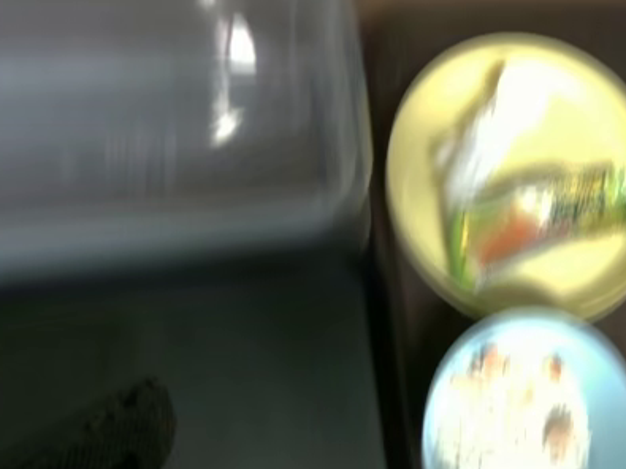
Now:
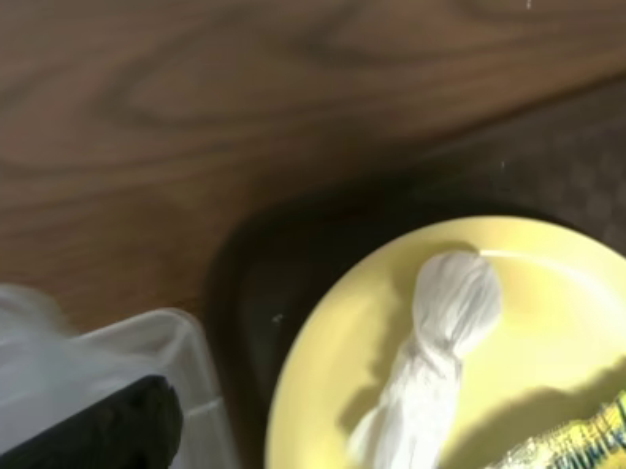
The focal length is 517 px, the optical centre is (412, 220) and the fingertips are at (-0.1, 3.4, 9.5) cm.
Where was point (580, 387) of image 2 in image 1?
[579, 170]
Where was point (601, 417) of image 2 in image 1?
[589, 185]
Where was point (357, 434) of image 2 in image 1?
[442, 153]
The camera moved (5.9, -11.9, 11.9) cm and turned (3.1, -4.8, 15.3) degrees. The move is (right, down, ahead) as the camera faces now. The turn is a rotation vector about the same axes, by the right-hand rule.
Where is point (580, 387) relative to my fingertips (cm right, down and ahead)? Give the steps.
Match in image 1: (579, 170)
Lens distortion: small
With the camera's turn undone = (579, 170) rotated by (-3.1, 4.8, -15.3) degrees = (610, 148)
Shift in y = 148 − 387 = -239 px
Pixels from centre = 148 − 220 = -72 px
Depth = (focal length × move down − pixels from centre × move ahead) / shift = (517 × (-11.9) − (-72) × 11.9) / (-239) = (-6152.3 − (-856.8)) / (-239) = -5295.5 / (-239) = 22.2 cm
Right of the camera = (x − centre x) × depth / focal length = (580 − 412) × 22.2 / 517 = 7.2 cm
Down from the camera = (y − centre y) × depth / focal length = (387 − 220) × 22.2 / 517 = 7.2 cm
Offset = (right, down, depth) − fingertips = (7.2, 7.2, 22.2) − (-0.1, 3.4, 9.5) = (7.3, 3.8, 12.7) cm
Between the fingers? no
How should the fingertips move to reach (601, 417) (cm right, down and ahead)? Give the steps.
Match in image 1: (589, 185)
Lens distortion: small
With the camera's turn undone = (589, 185) rotated by (-3.1, 4.8, -15.3) degrees = (625, 160)
Shift in y = 160 − 417 = -257 px
Pixels from centre = 160 − 220 = -60 px
Depth = (focal length × move down − pixels from centre × move ahead) / shift = (517 × (-11.9) − (-60) × 11.9) / (-257) = (-6152.3 − (-714)) / (-257) = -5438.3 / (-257) = 21.2 cm
Right of the camera = (x − centre x) × depth / focal length = (601 − 412) × 21.2 / 517 = 7.8 cm
Down from the camera = (y − centre y) × depth / focal length = (417 − 220) × 21.2 / 517 = 8.1 cm
Offset = (right, down, depth) − fingertips = (7.8, 8.1, 21.2) − (-0.1, 3.4, 9.5) = (7.9, 4.7, 11.7) cm
Between the fingers? no
